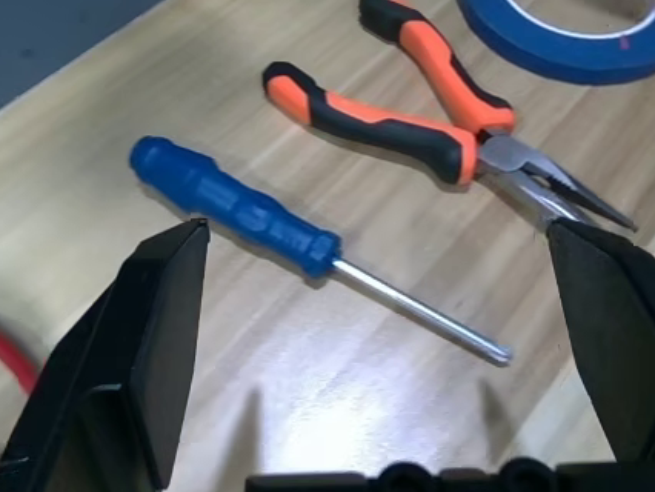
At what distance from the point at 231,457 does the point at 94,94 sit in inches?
6.61

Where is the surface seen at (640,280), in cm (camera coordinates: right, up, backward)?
(5.0, -0.6, -9.4)

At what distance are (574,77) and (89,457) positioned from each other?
0.254m

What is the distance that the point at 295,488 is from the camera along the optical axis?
2.44 inches

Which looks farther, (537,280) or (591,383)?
(537,280)

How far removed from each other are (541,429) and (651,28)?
194 millimetres

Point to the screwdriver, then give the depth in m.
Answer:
[231, 209], 0.219 m

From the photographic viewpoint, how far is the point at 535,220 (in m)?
0.234

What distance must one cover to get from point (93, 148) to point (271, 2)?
0.111 m

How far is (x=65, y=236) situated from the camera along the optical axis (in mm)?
238

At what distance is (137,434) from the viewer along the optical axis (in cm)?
8.7

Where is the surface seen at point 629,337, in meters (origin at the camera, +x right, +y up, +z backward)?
(0.048, -0.015, -0.093)

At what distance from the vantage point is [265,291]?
8.82 inches

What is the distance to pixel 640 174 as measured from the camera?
0.245 m

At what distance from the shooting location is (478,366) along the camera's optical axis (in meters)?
0.207

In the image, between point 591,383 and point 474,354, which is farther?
point 474,354

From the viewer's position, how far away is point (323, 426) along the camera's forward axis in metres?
0.201
